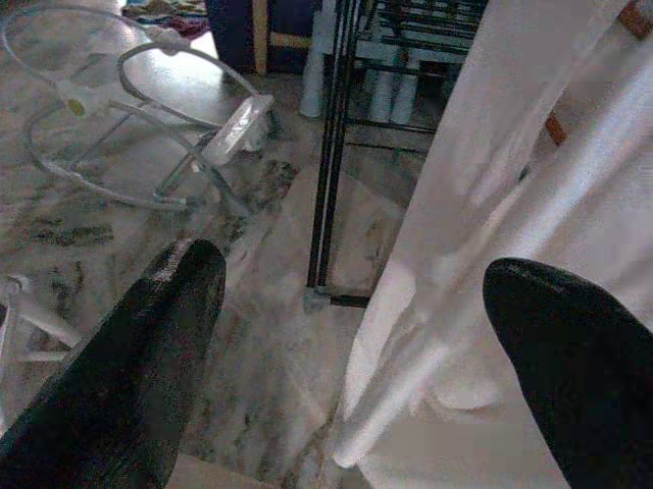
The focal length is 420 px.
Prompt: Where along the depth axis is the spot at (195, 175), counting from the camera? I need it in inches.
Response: 42.7

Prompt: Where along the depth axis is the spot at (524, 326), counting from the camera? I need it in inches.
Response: 3.4

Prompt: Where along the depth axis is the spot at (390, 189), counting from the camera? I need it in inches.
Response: 44.7

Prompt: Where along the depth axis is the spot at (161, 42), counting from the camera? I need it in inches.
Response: 40.2

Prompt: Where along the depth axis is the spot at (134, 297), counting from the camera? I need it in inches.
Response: 2.7

